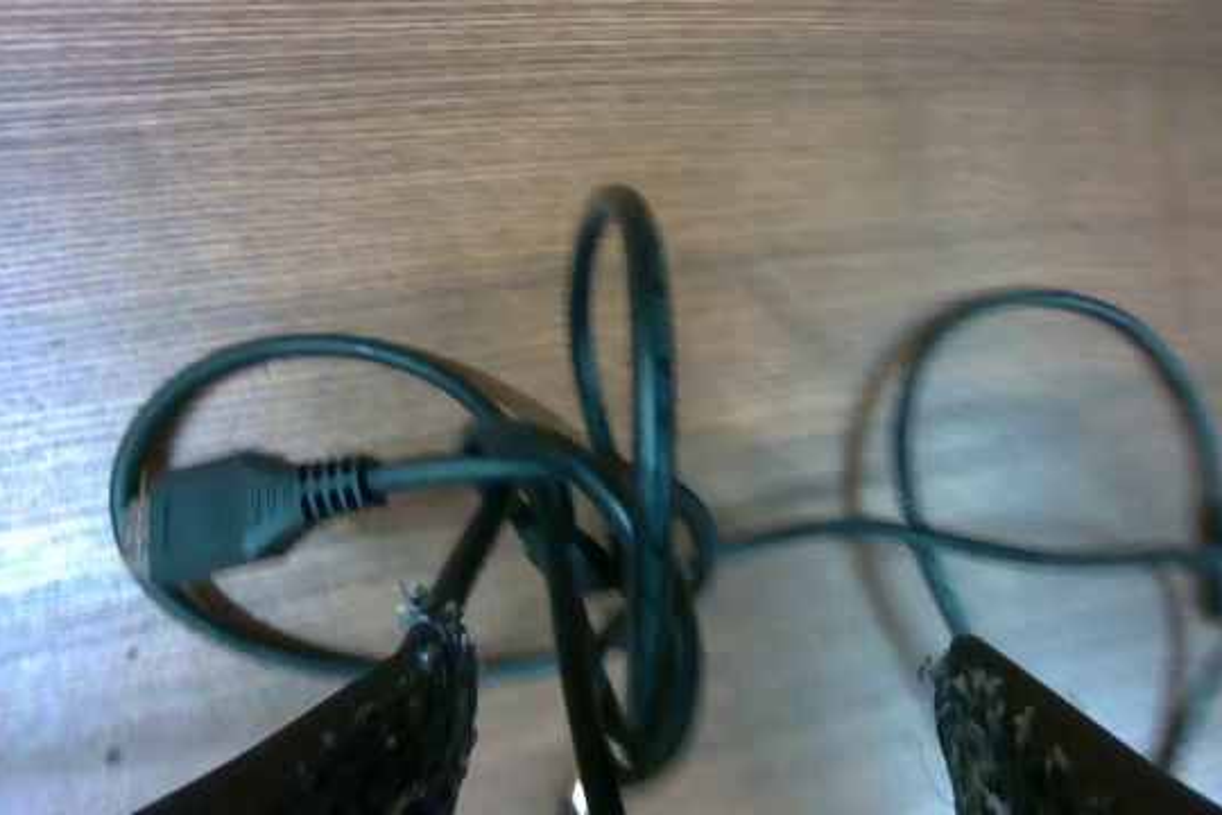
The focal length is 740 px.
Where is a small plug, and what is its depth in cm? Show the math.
Position in the image: (227, 510)
Edges: (235, 457), (261, 557)
Size in the image = sqrt((261 - 235)**2 + (557 - 457)**2) = 103 px
Real size ~ 1.9 cm
Distance from the camera = focal length * real size / size in the image = 740 * 1.9 / 103 = 13.7 cm
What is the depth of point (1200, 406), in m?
0.259
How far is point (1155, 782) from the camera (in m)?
0.060
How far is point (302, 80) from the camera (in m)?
0.186
